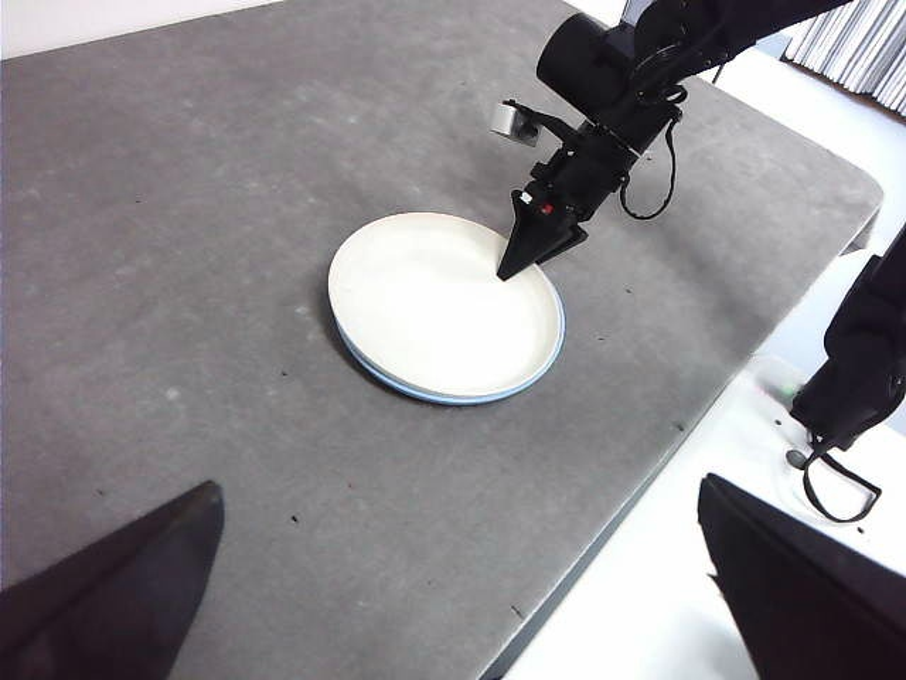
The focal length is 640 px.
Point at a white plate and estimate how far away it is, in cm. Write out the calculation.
Location: (426, 312)
Edge pixels: (353, 234), (530, 383)
Apparent span = √((530 - 353)² + (383 - 234)²) = 231 px
Physical span ≈ 20.7 cm
Distance from the camera = focal length · physical span / apparent span = 640 · 20.7 / 231 = 57.4 cm
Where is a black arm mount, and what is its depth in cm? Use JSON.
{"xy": [620, 74], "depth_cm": 49.3}
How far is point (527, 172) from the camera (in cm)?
75.5
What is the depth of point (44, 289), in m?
0.512
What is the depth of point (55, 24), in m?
0.719
